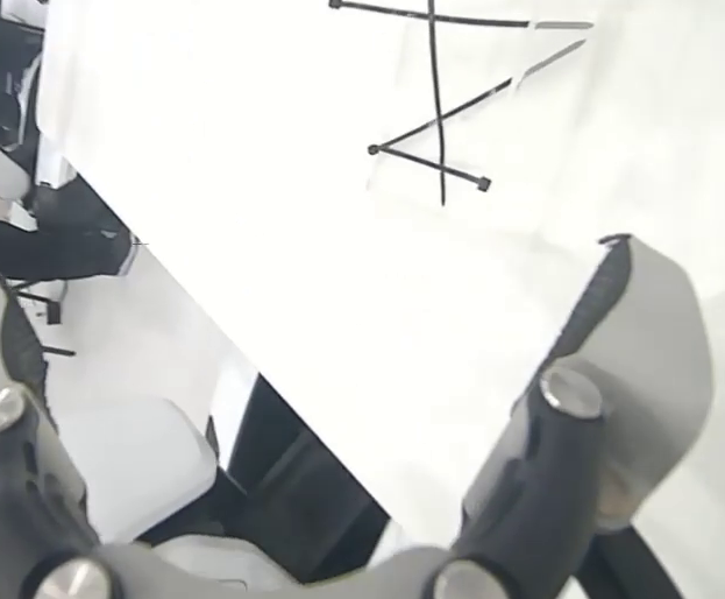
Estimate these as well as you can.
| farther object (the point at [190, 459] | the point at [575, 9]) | The point at [190, 459] |
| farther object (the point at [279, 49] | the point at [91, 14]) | The point at [91, 14] |
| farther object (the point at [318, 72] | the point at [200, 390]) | The point at [200, 390] |
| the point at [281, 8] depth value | 11.9 inches |
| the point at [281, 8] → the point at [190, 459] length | 17.7 inches |
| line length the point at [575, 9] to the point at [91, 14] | 21.3 inches |
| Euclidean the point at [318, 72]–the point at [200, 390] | 63.5 inches |
